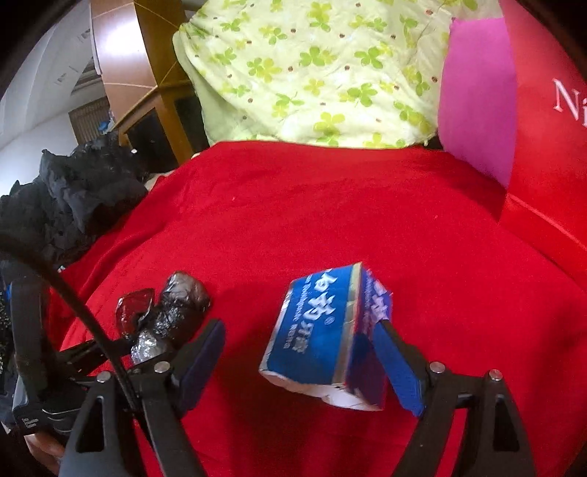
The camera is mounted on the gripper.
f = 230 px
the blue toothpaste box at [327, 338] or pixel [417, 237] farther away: pixel [417, 237]
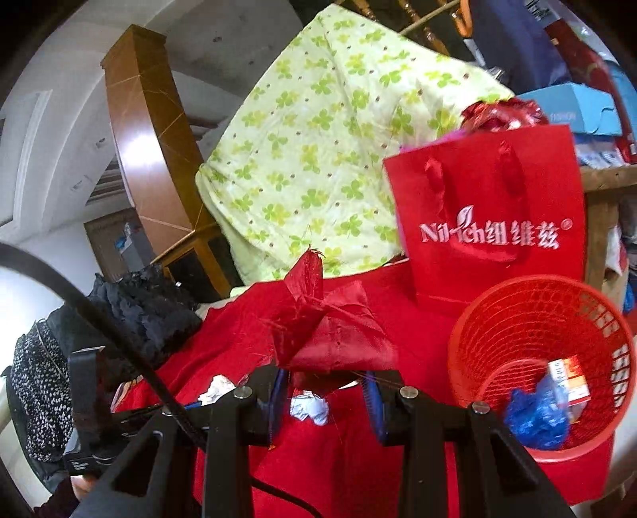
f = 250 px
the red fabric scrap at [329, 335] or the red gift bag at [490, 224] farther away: the red gift bag
